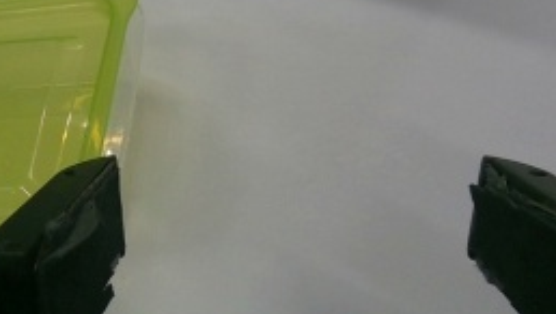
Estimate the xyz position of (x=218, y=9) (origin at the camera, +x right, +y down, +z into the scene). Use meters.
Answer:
(-0.029, -0.072, 0.227)

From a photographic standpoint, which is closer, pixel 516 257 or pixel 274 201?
pixel 516 257

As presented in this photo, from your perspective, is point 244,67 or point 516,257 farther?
point 244,67

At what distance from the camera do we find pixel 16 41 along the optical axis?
6.94 inches

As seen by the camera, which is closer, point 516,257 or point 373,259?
point 516,257

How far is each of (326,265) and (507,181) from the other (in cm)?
9.0

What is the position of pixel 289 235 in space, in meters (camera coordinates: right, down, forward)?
(0.004, 0.029, 0.173)

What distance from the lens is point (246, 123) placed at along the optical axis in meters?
0.197

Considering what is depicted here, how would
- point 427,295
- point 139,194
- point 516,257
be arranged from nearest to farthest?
point 516,257 → point 427,295 → point 139,194

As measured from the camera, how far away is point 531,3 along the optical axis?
20.7 centimetres

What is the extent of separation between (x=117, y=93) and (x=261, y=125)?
63 mm

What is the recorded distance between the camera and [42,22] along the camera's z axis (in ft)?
0.572

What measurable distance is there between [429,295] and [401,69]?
9.3 cm

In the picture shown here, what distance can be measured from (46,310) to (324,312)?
0.369 ft

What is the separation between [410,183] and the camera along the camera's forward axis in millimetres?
177

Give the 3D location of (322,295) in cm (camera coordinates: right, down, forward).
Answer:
(1.5, 4.8, 16.3)

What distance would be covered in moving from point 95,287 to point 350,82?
145 millimetres

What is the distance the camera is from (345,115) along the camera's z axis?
0.193 meters

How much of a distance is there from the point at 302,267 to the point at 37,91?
0.116m

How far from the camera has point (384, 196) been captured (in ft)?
0.578

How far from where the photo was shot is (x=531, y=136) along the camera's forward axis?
18.1 centimetres

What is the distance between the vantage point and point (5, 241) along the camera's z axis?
64 mm

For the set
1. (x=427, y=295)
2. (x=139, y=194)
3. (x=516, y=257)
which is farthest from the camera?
(x=139, y=194)
